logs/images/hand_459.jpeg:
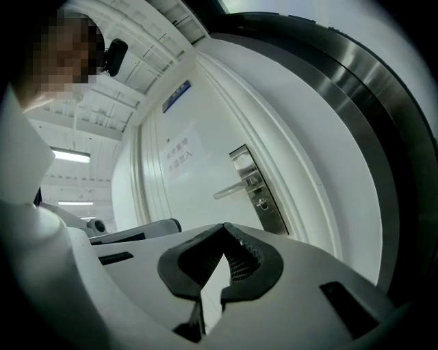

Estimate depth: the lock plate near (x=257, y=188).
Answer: 31.3 centimetres
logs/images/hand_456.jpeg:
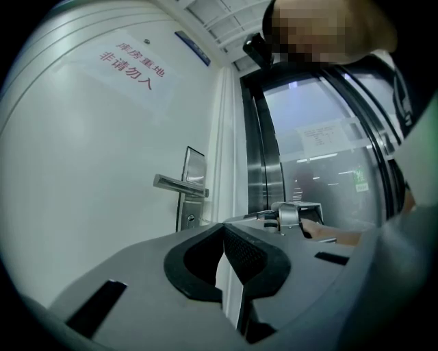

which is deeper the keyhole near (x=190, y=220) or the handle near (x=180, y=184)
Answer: the keyhole
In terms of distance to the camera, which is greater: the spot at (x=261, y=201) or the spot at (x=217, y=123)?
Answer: the spot at (x=261, y=201)
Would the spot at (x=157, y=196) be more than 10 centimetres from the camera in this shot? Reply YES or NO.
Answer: YES
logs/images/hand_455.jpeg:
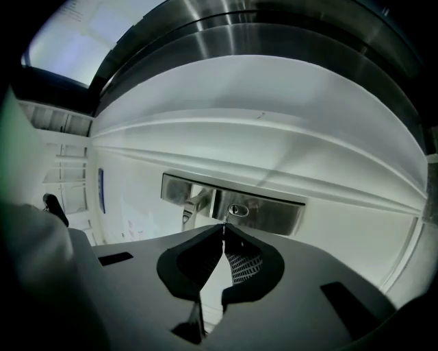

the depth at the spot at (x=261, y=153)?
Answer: 15.3 centimetres
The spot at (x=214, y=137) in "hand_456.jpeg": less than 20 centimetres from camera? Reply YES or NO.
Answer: NO
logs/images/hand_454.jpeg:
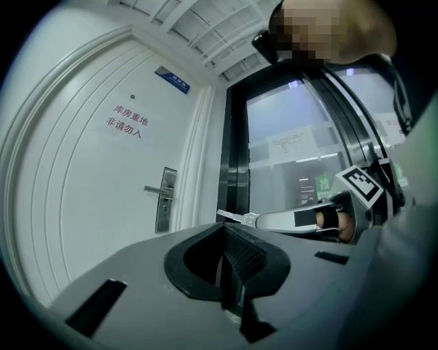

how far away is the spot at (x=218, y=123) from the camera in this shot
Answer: 87.3 centimetres
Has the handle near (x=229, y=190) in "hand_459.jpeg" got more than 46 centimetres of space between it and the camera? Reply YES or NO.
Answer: NO
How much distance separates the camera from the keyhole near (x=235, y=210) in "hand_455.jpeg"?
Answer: 19.8 centimetres
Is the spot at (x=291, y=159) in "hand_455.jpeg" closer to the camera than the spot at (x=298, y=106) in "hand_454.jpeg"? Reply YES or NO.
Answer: YES
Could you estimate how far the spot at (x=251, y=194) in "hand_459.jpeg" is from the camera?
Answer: 31.9 centimetres
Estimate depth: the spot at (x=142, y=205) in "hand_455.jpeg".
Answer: 28.6 centimetres
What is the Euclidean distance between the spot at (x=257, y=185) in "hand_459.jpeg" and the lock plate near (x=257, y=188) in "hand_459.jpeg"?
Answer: 0.9 centimetres
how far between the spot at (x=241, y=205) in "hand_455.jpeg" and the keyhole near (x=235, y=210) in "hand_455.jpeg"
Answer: 1.7 centimetres
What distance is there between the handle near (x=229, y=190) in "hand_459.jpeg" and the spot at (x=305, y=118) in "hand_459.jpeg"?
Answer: 32.0 centimetres
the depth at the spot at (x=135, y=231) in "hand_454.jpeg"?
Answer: 33.9 centimetres
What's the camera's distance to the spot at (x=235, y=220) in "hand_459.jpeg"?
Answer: 34.4 centimetres
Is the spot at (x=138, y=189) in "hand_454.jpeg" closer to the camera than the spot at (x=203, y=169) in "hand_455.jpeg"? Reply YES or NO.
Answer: NO
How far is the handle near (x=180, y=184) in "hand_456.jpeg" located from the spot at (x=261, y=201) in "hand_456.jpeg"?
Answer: 48.9 centimetres
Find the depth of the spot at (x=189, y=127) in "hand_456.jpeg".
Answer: 30.9 centimetres
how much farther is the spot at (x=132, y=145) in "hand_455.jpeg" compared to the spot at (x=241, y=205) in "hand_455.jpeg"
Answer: 4.8 centimetres
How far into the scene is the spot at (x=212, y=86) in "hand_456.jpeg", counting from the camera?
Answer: 46.2 centimetres
